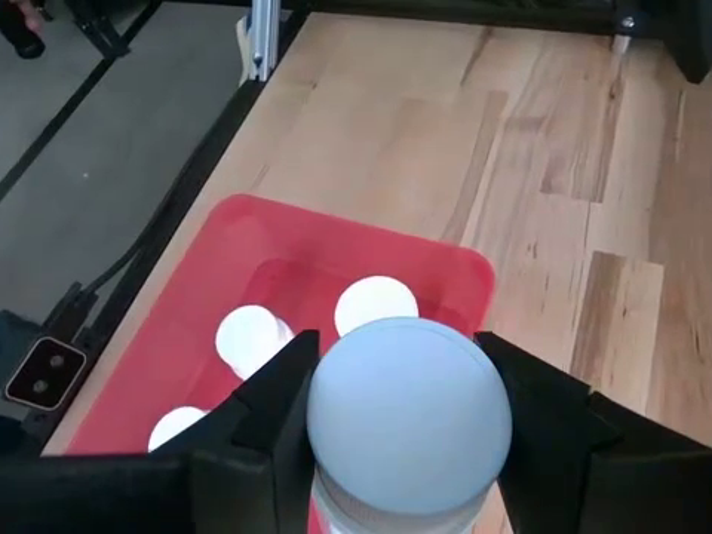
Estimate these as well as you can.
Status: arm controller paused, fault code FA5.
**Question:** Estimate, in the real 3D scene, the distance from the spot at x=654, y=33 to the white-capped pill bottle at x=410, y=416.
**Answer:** approx. 45.1cm

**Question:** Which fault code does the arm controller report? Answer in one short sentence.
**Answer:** The arm controller reports fault code FA5.

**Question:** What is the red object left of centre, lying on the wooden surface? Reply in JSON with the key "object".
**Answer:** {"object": "tray"}

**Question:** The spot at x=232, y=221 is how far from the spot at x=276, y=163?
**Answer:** approx. 11.2cm

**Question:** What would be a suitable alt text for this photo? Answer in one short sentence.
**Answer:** A black gripper holds a white-capped bottle near a red tray on a wooden tabletop.

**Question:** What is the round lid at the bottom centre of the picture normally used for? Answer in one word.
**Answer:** Sealing

